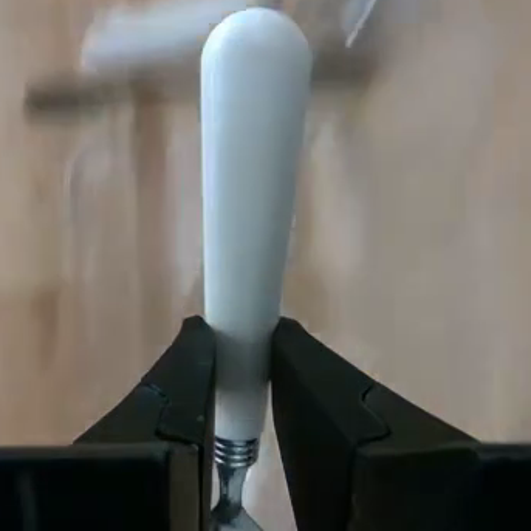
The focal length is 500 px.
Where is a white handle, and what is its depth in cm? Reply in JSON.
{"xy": [256, 61], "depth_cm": 7.5}
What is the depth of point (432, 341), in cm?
23.6
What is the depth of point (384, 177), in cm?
23.9
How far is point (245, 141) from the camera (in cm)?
8.0
